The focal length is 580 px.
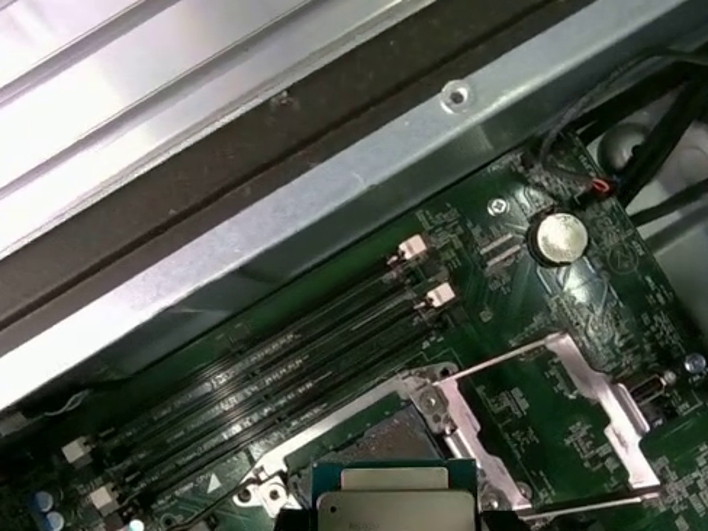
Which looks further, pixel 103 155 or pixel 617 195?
pixel 103 155

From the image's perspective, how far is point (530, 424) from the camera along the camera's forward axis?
226mm

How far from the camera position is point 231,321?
22.8 cm

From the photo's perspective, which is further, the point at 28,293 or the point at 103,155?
the point at 103,155

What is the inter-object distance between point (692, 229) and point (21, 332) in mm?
256

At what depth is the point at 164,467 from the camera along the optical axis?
225 mm

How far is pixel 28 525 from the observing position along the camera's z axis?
225 millimetres

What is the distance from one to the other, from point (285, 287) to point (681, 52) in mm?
173

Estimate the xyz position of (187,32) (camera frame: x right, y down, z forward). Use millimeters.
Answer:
(-77, -107, 267)

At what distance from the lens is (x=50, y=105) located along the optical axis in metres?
0.265

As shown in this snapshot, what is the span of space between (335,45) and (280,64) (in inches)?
1.06

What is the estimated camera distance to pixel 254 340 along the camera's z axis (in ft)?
0.747

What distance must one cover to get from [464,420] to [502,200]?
88 millimetres

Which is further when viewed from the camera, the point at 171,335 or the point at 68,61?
the point at 68,61

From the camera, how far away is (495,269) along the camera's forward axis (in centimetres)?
23.1

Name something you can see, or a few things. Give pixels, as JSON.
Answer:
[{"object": "cpu cover", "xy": [617, 417]}]

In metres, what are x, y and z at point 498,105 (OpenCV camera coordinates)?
(0.021, -0.023, 0.085)

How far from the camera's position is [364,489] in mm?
145
